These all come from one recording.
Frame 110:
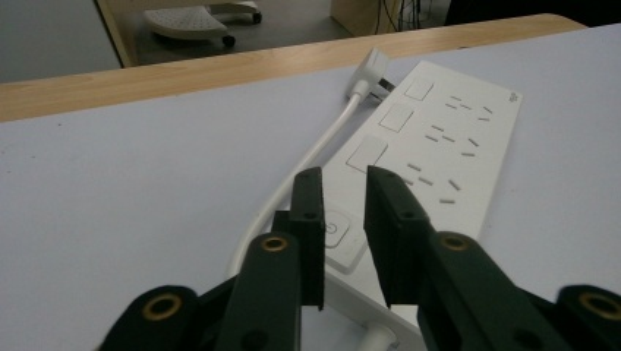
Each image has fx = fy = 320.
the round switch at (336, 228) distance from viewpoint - 14.6 cm
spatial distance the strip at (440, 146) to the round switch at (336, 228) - 9.3 cm
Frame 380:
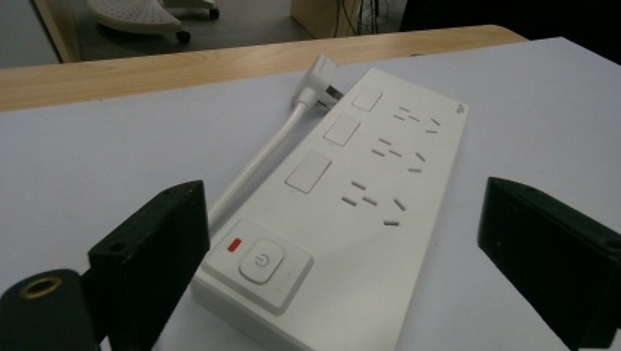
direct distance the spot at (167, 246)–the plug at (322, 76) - 18.0 cm
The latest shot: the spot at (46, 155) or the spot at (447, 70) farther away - The spot at (447, 70)
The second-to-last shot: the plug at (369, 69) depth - 24.0 cm
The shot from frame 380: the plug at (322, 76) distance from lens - 22.6 cm
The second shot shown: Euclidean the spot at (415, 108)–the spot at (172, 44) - 162.9 cm
